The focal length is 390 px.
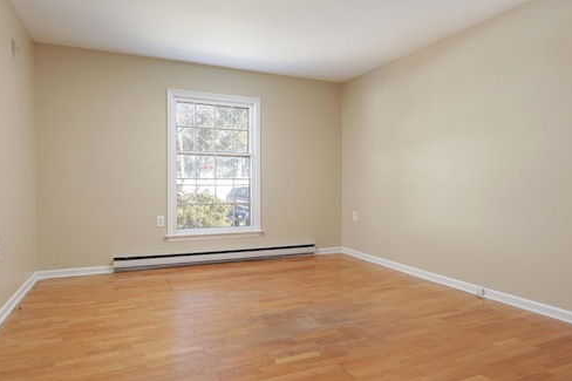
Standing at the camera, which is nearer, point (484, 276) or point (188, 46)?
point (484, 276)

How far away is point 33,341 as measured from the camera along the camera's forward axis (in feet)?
8.32

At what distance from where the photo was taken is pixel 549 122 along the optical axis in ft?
9.16

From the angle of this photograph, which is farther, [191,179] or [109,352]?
[191,179]

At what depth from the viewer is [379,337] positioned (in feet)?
8.10

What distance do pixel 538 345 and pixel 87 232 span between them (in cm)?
430

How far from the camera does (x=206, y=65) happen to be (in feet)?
15.8

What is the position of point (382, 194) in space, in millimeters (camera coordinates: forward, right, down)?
(4730, 1203, 44)

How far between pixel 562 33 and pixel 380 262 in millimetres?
3001

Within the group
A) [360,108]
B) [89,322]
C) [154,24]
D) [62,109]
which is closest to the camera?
[89,322]

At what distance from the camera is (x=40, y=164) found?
4.24 metres

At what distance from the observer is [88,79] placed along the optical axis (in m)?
4.39

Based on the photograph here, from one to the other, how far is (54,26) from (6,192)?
1.66 m

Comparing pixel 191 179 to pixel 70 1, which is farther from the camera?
pixel 191 179

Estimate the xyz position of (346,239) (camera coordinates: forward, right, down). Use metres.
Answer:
(5.52, 0.88, 0.71)

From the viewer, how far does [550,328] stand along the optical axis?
2.53 meters

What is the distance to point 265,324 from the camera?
108 inches

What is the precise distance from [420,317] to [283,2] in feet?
8.77

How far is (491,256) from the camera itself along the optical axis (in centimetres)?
326

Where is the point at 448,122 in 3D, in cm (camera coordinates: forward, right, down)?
(374, 161, -67)

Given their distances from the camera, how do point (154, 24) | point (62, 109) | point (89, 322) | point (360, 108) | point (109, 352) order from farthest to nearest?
point (360, 108), point (62, 109), point (154, 24), point (89, 322), point (109, 352)

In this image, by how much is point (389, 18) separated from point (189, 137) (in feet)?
8.93

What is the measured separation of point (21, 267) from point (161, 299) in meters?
1.27
